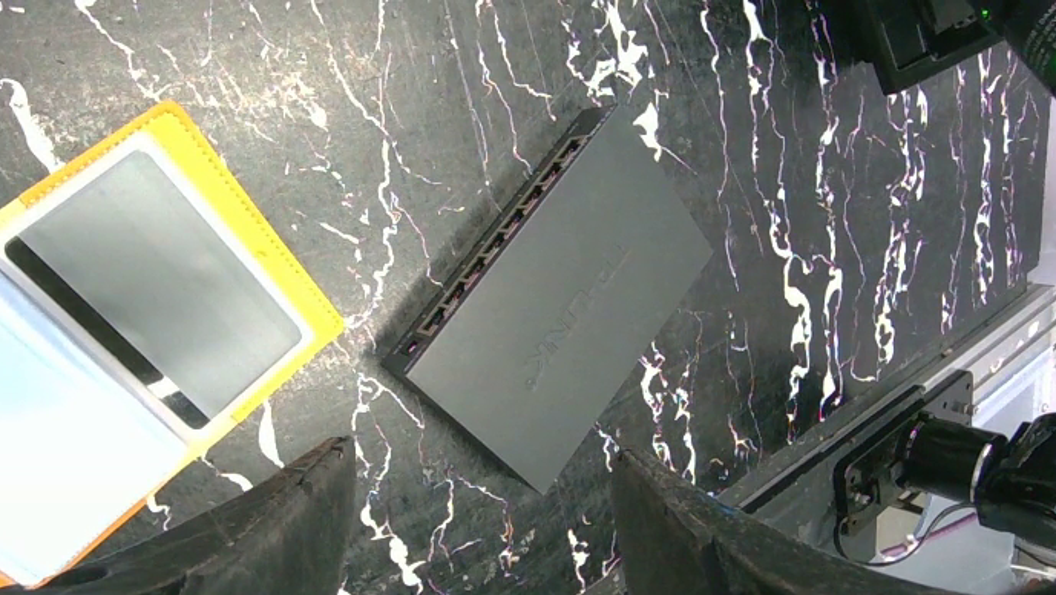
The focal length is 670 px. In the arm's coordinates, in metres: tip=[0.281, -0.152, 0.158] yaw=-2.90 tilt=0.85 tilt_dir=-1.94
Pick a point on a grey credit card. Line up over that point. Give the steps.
Grey credit card: pixel (126, 256)
Where the gripper would land: (294, 355)
Error right in the picture ≈ -0.055 m
Error up in the picture ≈ 0.039 m
Picture right, in the arm's axes = (cos(yaw), sin(yaw)) = (cos(-2.90), sin(-2.90)) = (-0.971, -0.239)
Picture up, in the arm's axes = (-sin(yaw), cos(yaw)) = (0.239, -0.971)
Move = error right × picture right + error up × picture up = -0.055 × (-0.971, -0.239) + 0.039 × (0.239, -0.971) = (0.063, -0.025) m
New position = tip + move = (0.281, -0.152) + (0.063, -0.025) = (0.344, -0.177) m
Length of the move = √(0.063² + (-0.025)²) = 0.068 m
Lined up before the move (within 0.02 m)? 0.068 ≥ 0.02, so no
